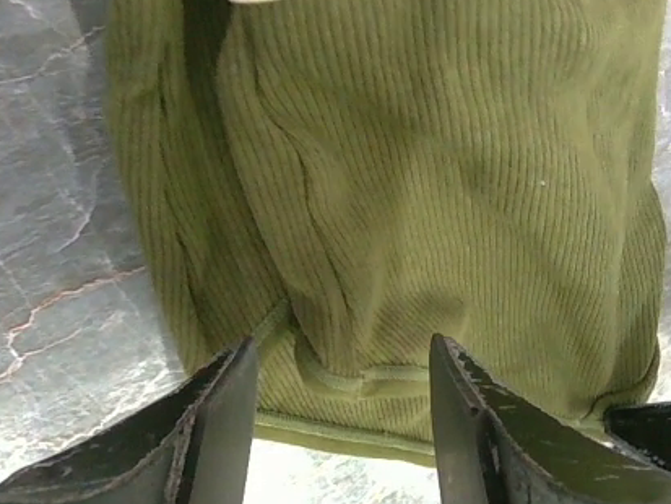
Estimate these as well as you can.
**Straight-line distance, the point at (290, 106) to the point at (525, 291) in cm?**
10.1 cm

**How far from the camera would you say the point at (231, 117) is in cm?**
12.9 cm

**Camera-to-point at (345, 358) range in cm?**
16.4 cm

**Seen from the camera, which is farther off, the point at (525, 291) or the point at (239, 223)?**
the point at (525, 291)

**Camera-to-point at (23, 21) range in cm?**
11.4 cm

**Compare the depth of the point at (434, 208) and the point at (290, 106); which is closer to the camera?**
the point at (290, 106)

